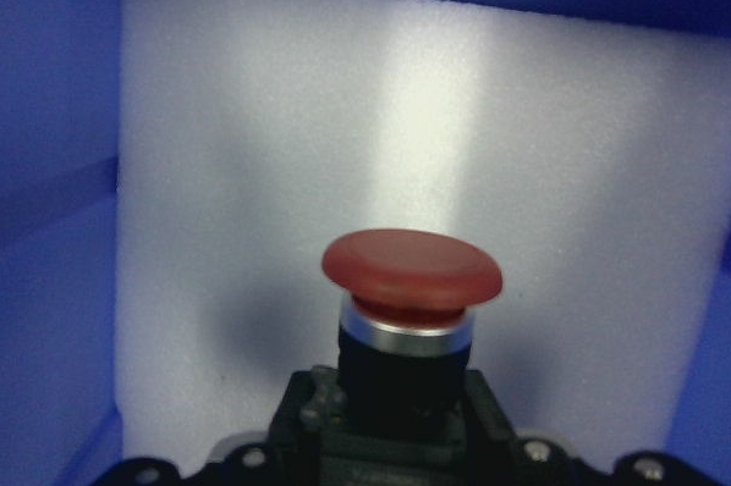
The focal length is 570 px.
finger alignment to the white foam @ column 297, row 115 ... 2.6 cm left / 8.3 cm up
finger alignment to the red button @ column 406, row 276 ... 0.2 cm right / 4.5 cm up
the red button @ column 406, row 276 z distance from camera ... 12.8 cm
the white foam @ column 297, row 115 forward distance from tips along the gripper's pointing direction ... 1.6 cm
